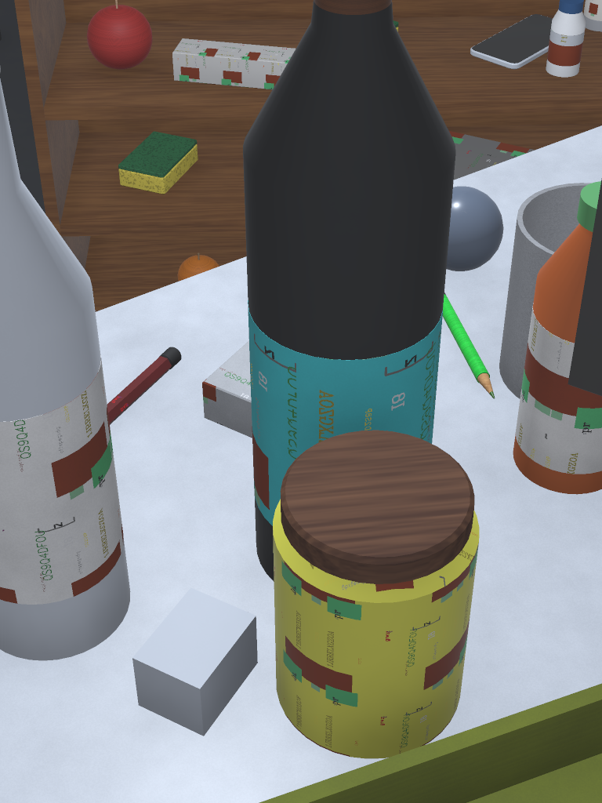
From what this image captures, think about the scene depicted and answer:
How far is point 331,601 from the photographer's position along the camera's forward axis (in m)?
0.51

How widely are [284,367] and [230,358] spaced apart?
199mm

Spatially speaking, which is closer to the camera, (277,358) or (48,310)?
(48,310)

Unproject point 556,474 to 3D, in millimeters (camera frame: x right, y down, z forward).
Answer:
(139, 40, 703)

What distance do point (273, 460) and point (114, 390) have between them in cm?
20.5

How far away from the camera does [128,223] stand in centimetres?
171.7

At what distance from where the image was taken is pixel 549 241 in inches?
30.70

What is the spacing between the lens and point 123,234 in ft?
5.66

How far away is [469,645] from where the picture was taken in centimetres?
62.7

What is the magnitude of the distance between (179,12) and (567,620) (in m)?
1.37

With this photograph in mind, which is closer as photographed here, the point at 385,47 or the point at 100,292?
the point at 385,47

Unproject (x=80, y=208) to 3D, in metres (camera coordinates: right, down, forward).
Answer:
(-0.299, -0.262, 1.748)

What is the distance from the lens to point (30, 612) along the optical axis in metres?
0.60

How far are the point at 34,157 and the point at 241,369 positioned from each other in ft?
5.26

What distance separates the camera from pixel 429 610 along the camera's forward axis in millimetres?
515

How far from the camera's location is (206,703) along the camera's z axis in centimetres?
57.7

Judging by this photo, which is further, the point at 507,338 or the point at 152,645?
the point at 507,338
